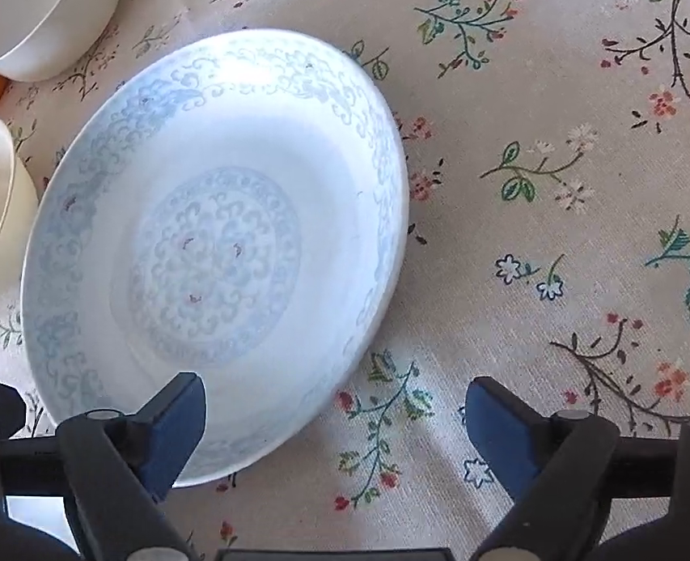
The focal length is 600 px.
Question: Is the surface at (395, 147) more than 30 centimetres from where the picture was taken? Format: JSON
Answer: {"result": false}

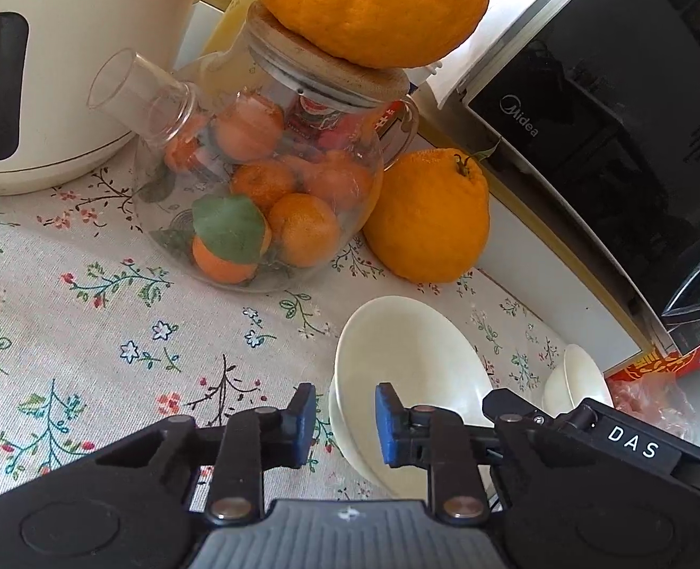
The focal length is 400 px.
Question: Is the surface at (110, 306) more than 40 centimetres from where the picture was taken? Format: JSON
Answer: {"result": false}

